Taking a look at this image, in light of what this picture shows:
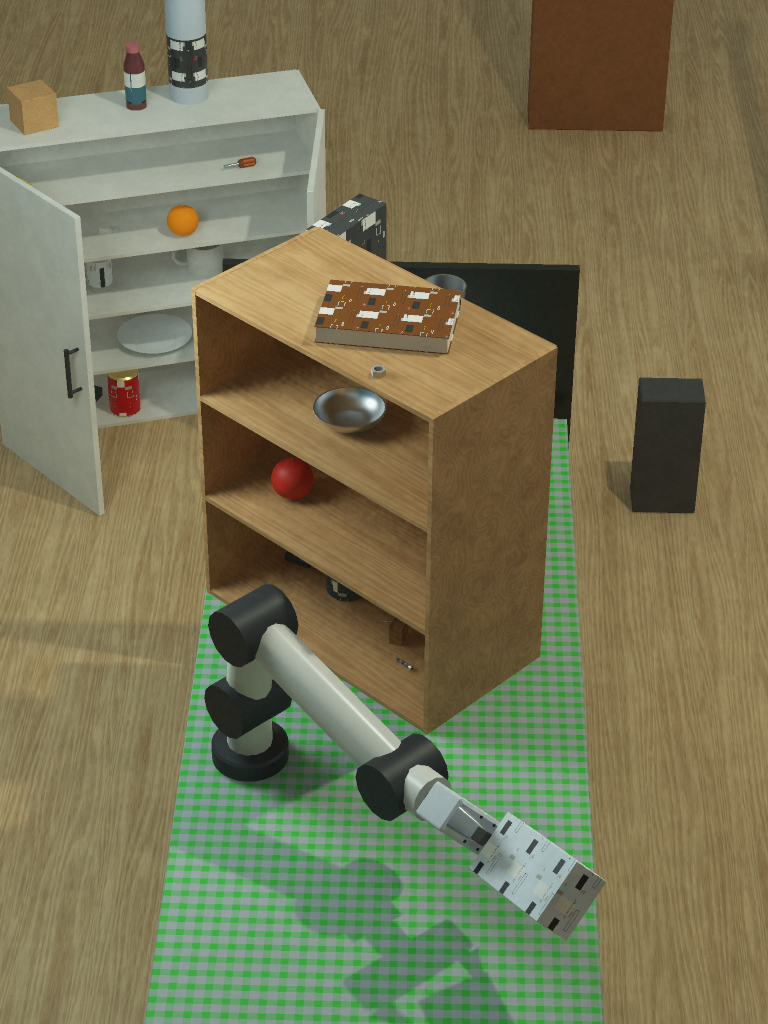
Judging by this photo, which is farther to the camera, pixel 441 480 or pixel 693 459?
pixel 693 459

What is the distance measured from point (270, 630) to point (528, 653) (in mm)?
554

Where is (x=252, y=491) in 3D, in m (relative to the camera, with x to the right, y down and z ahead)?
(-0.215, -0.034, 3.855)

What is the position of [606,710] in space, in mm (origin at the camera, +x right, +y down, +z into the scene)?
(449, 401, 4752)

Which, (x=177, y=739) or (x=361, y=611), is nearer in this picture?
(x=361, y=611)

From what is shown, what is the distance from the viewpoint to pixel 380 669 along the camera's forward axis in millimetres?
3796

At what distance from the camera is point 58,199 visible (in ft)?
17.036

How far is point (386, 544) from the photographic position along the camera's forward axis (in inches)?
147.27

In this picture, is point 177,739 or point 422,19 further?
point 422,19

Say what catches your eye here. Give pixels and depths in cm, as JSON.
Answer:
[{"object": "block", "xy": [398, 632], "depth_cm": 382.7}, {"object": "book", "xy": [388, 316], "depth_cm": 349.8}]

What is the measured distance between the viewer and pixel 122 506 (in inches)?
208.85

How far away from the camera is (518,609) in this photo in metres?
3.723

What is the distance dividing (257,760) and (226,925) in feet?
1.024

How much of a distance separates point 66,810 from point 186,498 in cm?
102.9

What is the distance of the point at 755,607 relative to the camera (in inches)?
197.69

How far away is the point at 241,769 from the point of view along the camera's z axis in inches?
140.77

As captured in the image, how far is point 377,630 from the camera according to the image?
152.59 inches

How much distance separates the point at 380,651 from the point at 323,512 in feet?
0.806
